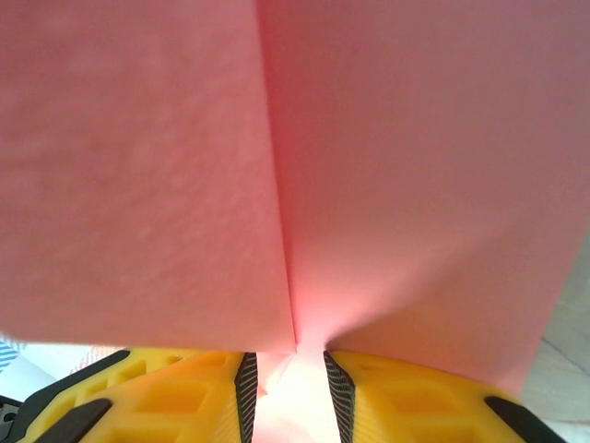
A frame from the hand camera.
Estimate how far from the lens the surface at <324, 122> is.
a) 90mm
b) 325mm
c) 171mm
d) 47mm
d) 47mm
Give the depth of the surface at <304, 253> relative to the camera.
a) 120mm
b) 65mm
b) 65mm
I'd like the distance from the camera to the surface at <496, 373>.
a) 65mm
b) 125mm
a) 65mm
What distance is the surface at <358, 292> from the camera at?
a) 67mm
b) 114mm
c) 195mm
a) 67mm
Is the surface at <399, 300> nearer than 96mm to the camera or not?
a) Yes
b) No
a) Yes
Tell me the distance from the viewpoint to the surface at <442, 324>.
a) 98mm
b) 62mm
b) 62mm
